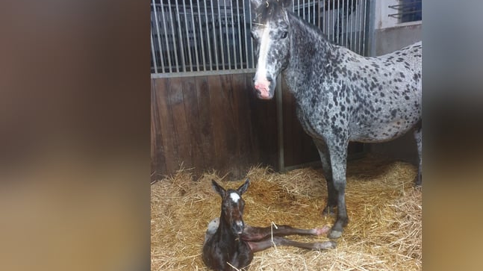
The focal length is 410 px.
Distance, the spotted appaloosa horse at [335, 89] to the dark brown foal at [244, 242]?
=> 1.4m
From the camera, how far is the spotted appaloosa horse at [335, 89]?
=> 3.3m
